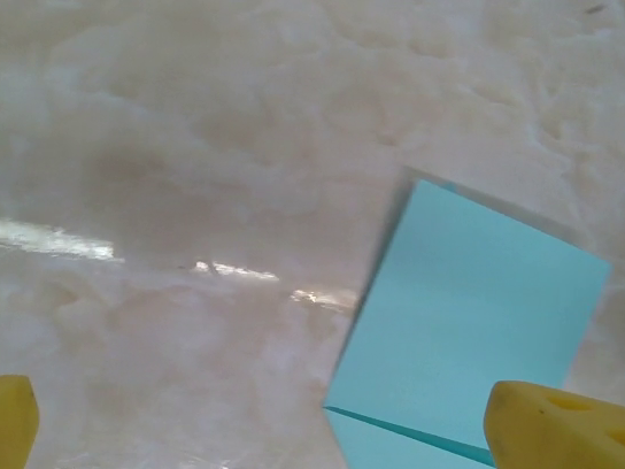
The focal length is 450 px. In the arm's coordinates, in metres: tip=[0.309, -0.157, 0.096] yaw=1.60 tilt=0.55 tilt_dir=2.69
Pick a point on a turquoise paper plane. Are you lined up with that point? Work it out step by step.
Turquoise paper plane: at (480, 300)
Spot straight below the gripper: (200, 330)
Gap right in the image ≈ 0.125 m
Gap up in the image ≈ 0.009 m
Image right, in the arm's axes = (cos(yaw), sin(yaw)) = (cos(1.60), sin(1.60)) = (-0.029, 1.000)
Image up, in the arm's axes = (-sin(yaw), cos(yaw)) = (-1.000, -0.029)
Move = gap right × image right + gap up × image up = 0.125 × (-0.029, 1.000) + 0.009 × (-1.000, -0.029) = (-0.013, 0.125) m
New position = tip + move = (0.309, -0.157) + (-0.013, 0.125) = (0.296, -0.032) m
Length of the move = √((-0.013)² + 0.125²) = 0.126 m
Lined up (within 0.02 m)? 0.126 ≥ 0.02, so no
